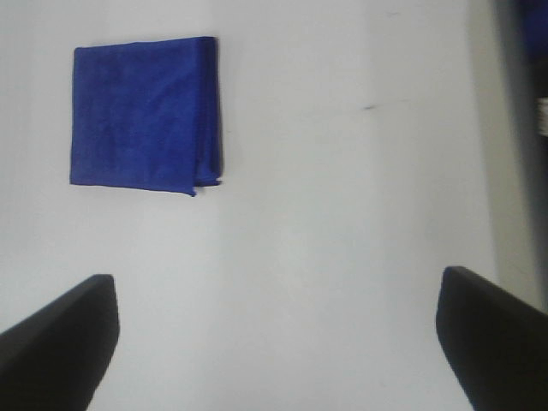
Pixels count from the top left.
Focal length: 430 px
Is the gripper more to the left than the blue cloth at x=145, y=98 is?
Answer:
no
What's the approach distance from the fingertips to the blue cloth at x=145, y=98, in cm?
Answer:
Roughly 36.0 centimetres ahead of the tips.
